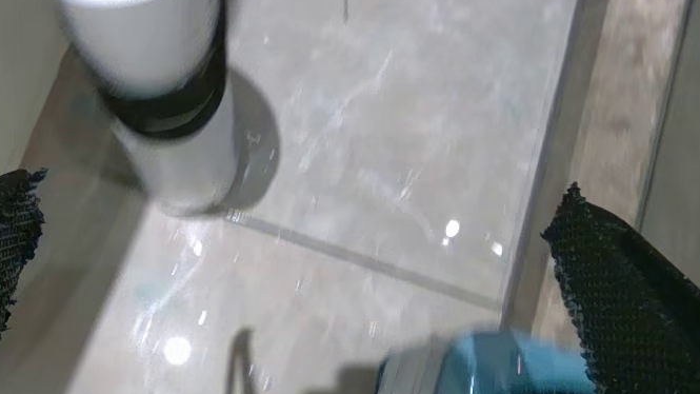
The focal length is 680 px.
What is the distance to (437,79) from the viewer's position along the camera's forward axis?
40.8 cm

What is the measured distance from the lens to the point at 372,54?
1.361 feet

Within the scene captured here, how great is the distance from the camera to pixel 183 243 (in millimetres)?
379

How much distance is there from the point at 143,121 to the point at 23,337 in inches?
7.03

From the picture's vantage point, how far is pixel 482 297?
37.4 cm

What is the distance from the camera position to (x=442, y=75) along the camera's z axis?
0.409 m

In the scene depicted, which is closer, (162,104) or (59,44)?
(162,104)

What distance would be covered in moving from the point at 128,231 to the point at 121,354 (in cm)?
7.1

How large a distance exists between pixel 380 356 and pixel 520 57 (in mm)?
186

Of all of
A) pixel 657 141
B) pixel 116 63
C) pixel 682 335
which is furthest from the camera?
pixel 657 141

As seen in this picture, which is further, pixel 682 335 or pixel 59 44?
pixel 59 44

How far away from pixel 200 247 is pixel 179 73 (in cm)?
16.6

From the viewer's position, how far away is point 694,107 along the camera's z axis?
345mm

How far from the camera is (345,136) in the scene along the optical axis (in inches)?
15.71

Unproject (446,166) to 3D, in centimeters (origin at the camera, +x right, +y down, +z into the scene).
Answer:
(5.1, -1.6, 39.2)

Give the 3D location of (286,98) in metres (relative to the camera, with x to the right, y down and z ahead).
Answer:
(-0.039, -0.058, 0.405)

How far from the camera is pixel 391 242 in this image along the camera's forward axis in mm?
380

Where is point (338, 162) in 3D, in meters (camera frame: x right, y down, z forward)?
(-0.009, -0.019, 0.394)

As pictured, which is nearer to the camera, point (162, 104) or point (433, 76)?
point (162, 104)

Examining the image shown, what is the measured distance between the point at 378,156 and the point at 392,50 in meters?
0.068

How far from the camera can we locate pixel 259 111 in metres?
0.402

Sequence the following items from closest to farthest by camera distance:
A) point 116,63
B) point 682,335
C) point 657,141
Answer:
point 682,335 → point 116,63 → point 657,141
